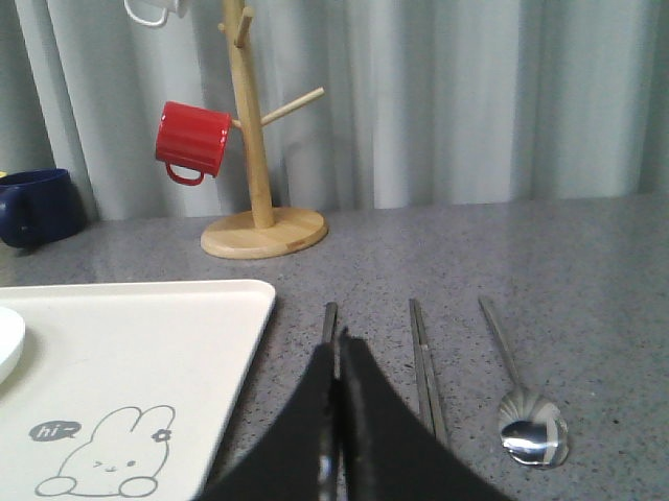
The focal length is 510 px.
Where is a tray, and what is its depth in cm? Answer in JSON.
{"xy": [119, 394], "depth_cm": 35.1}
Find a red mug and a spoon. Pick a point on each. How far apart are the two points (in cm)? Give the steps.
Red mug: at (191, 138), depth ≈ 54.0 cm
Spoon: at (533, 427), depth ≈ 29.2 cm
Gap across the image ≈ 33.4 cm
Depth gap = 54.0 − 29.2 = 24.8 cm
Distance = √(gap across the image² + depth gap²) = √(33.4² + 24.8²) = 41.6 cm
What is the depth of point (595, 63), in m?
0.609
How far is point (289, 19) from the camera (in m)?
0.608
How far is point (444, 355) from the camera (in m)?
0.368
